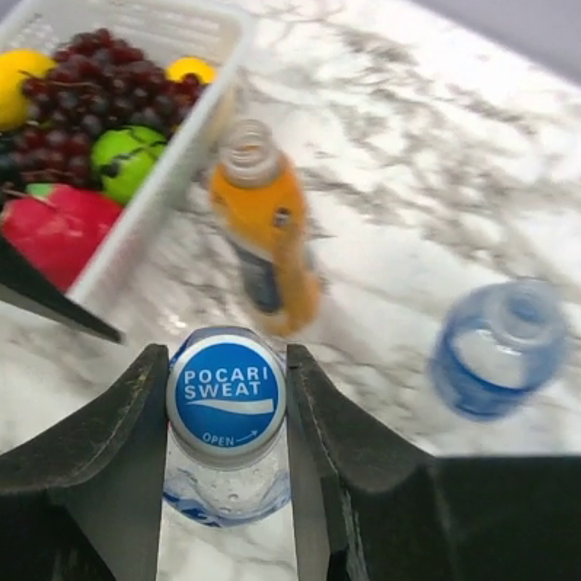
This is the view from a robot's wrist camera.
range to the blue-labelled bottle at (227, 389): 5 inches
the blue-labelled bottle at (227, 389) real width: 1 inch
